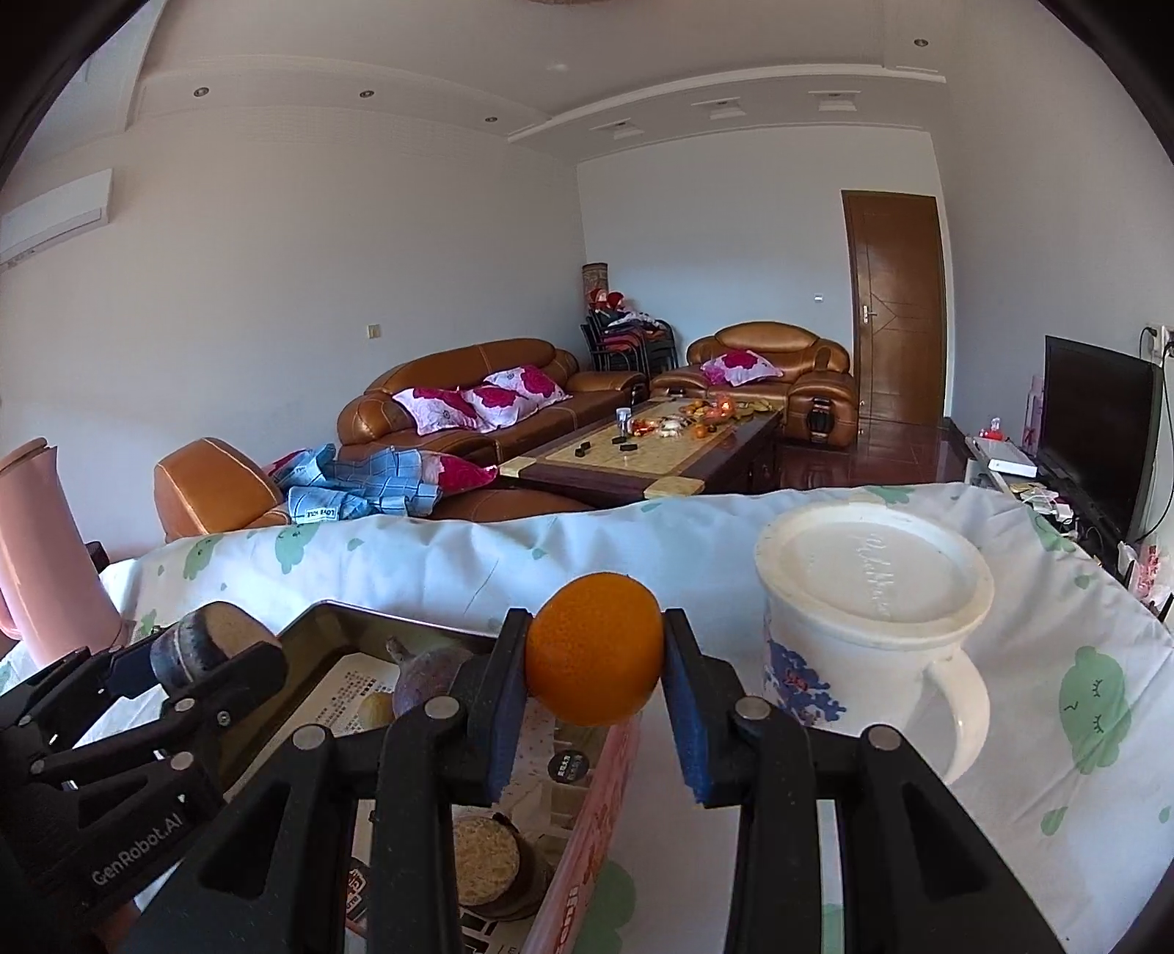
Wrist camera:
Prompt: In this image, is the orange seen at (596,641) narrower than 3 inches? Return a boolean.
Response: True

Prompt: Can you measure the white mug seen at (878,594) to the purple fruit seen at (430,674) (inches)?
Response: 7 inches

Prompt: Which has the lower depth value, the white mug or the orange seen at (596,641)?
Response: The orange

